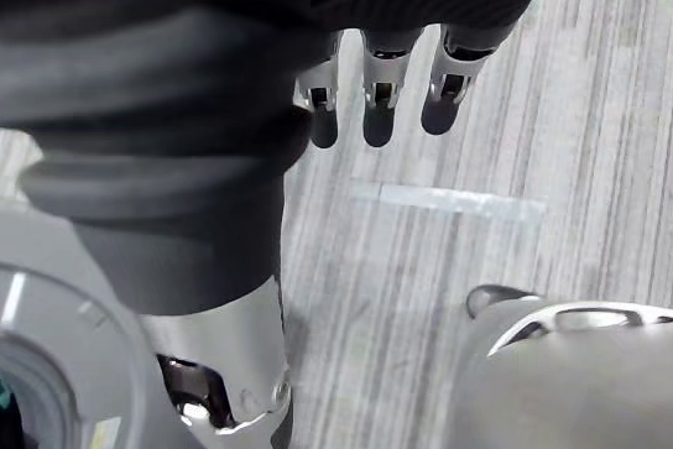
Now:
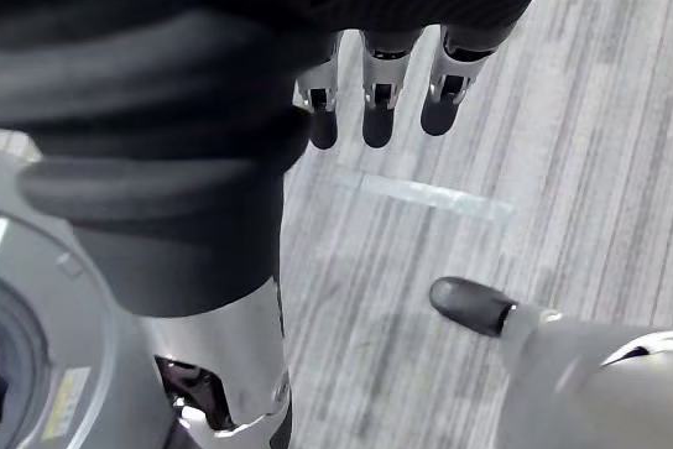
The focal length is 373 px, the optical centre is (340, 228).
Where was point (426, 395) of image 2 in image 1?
hidden
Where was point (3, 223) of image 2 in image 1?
[20, 278]
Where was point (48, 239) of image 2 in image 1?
[68, 289]
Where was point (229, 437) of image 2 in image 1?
on the gripper
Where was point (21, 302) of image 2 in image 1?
[45, 358]
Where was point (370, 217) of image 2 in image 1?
[394, 229]
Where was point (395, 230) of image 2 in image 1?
[421, 241]
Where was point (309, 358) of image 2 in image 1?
[345, 382]
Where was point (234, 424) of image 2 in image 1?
on the gripper
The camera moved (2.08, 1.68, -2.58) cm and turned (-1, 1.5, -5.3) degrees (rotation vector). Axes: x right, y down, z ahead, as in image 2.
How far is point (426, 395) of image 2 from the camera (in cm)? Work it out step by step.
In image 1: hidden, so can't triangulate
Depth by eye: about 56.4 cm
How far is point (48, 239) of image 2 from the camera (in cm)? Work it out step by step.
In image 1: (68, 289)
Lens distortion: small
Corrected for the turn = (68, 289) rotated by (1, -1.5, 5.3) degrees = (49, 257)
Shift in y = 257 - 239 = 18 px
Pixels from centre = 257 - 228 = 29 px
Depth = (focal length * move down - pixels from centre * move ahead) / shift = (373 * 1.68 - 29 * (-2.58)) / 18 = (626.64 - (-74.82)) / 18 = 701.46 / 18 = 39.0 cm
